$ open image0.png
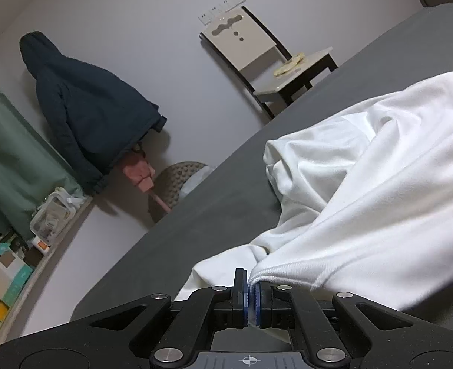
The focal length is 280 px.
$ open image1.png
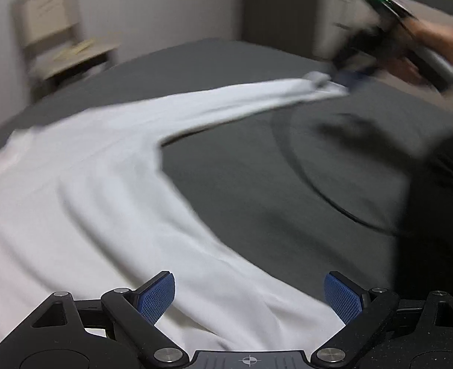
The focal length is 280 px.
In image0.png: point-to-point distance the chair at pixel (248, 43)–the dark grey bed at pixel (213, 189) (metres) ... 1.38
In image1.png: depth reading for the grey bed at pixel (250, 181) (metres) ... 0.30
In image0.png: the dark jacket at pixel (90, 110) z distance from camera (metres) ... 1.25
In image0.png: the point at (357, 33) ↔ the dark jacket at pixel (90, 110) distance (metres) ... 1.94
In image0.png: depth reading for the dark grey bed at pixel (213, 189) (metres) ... 0.68
